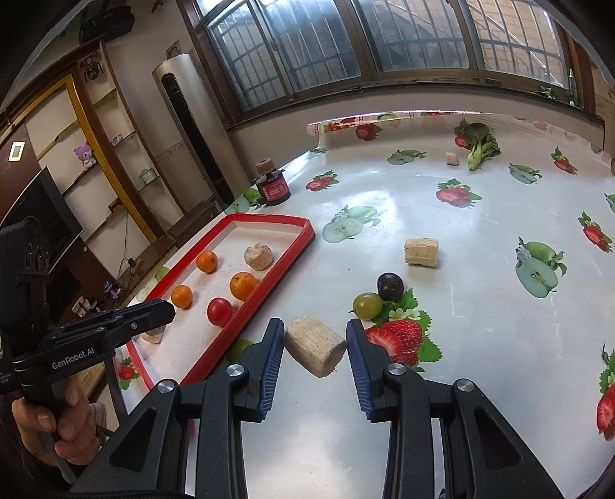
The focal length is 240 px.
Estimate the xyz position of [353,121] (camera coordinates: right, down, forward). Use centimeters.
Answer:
(9.7, -34.4, 49.1)

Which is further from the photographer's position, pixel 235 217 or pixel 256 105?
pixel 256 105

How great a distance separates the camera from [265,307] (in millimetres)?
272

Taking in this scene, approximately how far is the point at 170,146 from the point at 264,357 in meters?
2.38

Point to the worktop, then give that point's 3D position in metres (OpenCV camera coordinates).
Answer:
(461, 346), at (0.126, 0.070, 0.165)

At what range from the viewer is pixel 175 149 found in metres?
1.76

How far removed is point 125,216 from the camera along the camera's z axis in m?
1.55

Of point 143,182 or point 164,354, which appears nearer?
point 164,354

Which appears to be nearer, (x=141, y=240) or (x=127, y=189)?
(x=127, y=189)

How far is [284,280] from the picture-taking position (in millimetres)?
294

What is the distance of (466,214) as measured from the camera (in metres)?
0.27

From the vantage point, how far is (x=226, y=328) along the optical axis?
227 mm

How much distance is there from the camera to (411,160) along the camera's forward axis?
0.43 meters

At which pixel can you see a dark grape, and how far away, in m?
(390, 286), 0.212 m

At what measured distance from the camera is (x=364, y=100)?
3.647 ft

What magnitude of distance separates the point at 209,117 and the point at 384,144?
1.71 m

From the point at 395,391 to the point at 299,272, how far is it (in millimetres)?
233

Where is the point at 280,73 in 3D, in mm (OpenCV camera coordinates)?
(-246, -1399, 1297)

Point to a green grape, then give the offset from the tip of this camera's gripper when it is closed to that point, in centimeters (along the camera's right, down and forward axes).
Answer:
(368, 305), offset (4.8, 0.1, 7.8)

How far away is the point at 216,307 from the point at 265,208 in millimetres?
268
